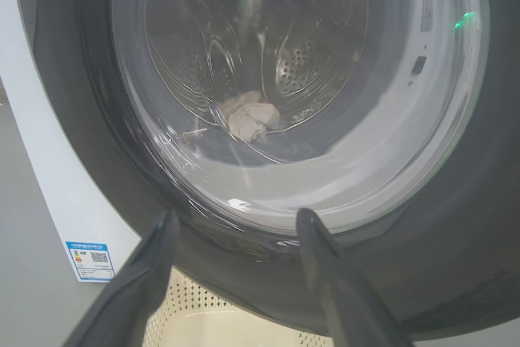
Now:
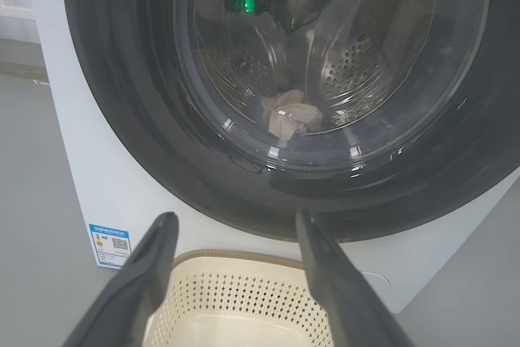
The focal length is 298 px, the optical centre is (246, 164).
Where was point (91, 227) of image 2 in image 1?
[68, 244]
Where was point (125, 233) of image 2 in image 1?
[104, 246]
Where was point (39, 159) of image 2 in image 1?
[3, 183]
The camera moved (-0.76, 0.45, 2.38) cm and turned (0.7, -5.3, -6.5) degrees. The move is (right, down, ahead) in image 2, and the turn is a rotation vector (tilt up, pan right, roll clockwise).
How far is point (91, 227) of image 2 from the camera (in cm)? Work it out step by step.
Match in image 1: (68, 244)
Lens distortion: small
With the camera's turn undone = (68, 244) rotated by (-0.7, 5.3, 6.5) degrees = (95, 226)
Parallax in x = 95 - 91 = 4 px, too small to triangulate
Estimated depth ≈ 47.8 cm
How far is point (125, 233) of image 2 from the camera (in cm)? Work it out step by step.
Match in image 1: (104, 246)
Lens distortion: small
With the camera's turn undone = (104, 246) rotated by (-0.7, 5.3, 6.5) degrees = (128, 232)
Parallax in x = 128 - 125 = 3 px, too small to triangulate
Estimated depth ≈ 47.5 cm
